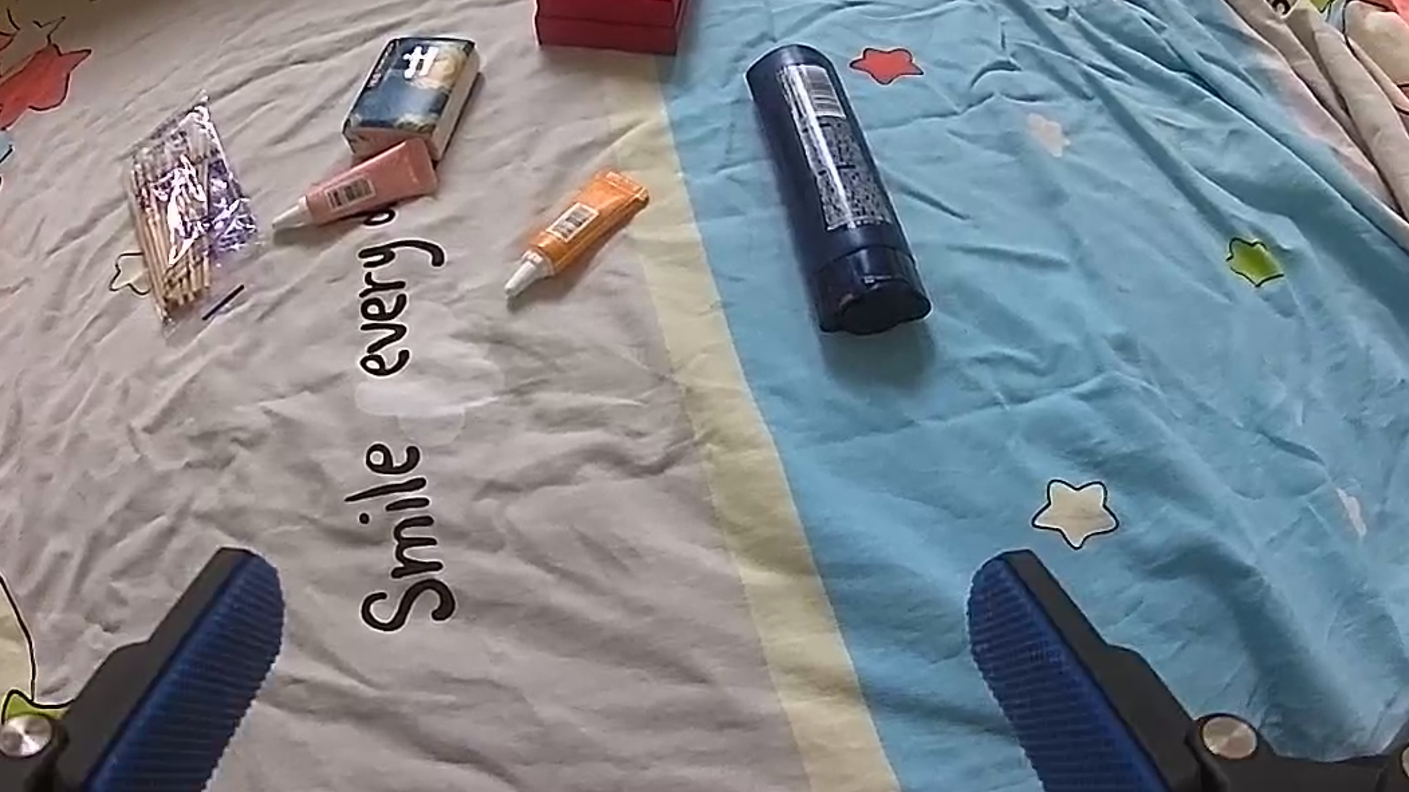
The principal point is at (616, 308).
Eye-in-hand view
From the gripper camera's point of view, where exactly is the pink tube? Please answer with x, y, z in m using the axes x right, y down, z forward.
(-0.096, -0.066, 0.345)
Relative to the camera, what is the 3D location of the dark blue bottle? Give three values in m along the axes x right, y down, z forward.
(0.085, -0.027, 0.291)
